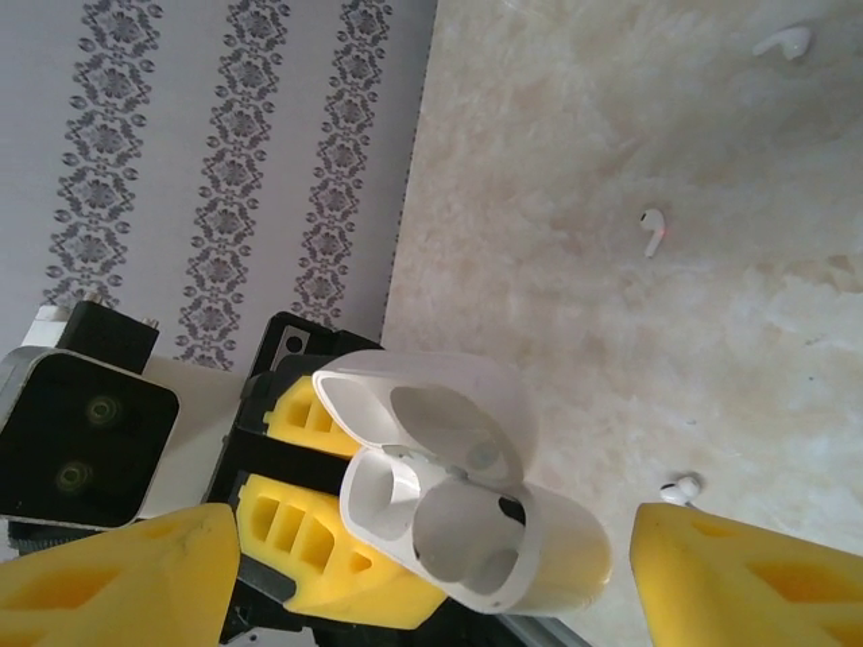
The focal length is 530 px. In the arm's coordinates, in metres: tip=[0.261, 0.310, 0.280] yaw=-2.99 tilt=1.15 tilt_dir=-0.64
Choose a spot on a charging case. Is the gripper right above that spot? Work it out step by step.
Charging case: at (436, 492)
Spot straight below the gripper: (435, 529)
Gap right in the image ≈ 0.001 m
Gap up in the image ≈ 0.007 m
Image right, in the arm's axes = (cos(yaw), sin(yaw)) = (cos(-2.99), sin(-2.99)) = (-0.989, -0.151)
Image up, in the arm's axes = (-sin(yaw), cos(yaw)) = (0.151, -0.989)
Move = gap right * image right + gap up * image up = 0.001 * (-0.989, -0.151) + 0.007 * (0.151, -0.989) = (0.000, -0.007) m
Target = tip + move = (0.261, 0.310) + (0.000, -0.007) = (0.261, 0.303) m
Length of the move = sqrt(0.000^2 + (-0.007)^2) = 0.007 m
Lined up (within 0.02 m)? 0.007 < 0.02, so yes
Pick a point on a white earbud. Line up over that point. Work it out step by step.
White earbud: at (651, 219)
Spot straight below the gripper: (435, 529)
Gap right in the image ≈ -0.119 m (measured in the arm's xy plane; from this camera angle, the point appears right of the landing spot)
Gap up in the image ≈ 0.180 m
Image right, in the arm's axes = (cos(yaw), sin(yaw)) = (cos(-2.99), sin(-2.99)) = (-0.989, -0.151)
Image up, in the arm's axes = (-sin(yaw), cos(yaw)) = (0.151, -0.989)
Move = gap right * image right + gap up * image up = -0.119 * (-0.989, -0.151) + 0.180 * (0.151, -0.989) = (0.145, -0.160) m
Target = tip + move = (0.261, 0.310) + (0.145, -0.160) = (0.406, 0.150) m
Length of the move = sqrt(0.145^2 + (-0.160)^2) = 0.216 m
Lined up before the move (within 0.02 m)? 0.216 >= 0.02, so no
